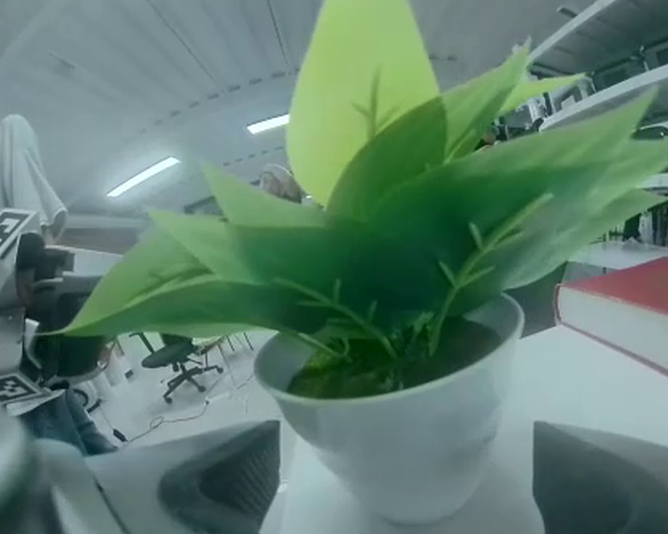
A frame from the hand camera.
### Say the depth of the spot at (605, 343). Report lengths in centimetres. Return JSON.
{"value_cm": 12.4}

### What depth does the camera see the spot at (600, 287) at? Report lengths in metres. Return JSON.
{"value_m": 0.144}

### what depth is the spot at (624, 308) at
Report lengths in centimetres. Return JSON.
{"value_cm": 10.5}

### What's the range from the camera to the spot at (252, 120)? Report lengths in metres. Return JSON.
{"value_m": 3.042}

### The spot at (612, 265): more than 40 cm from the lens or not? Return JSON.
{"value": true}

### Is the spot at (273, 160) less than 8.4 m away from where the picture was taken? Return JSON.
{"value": true}

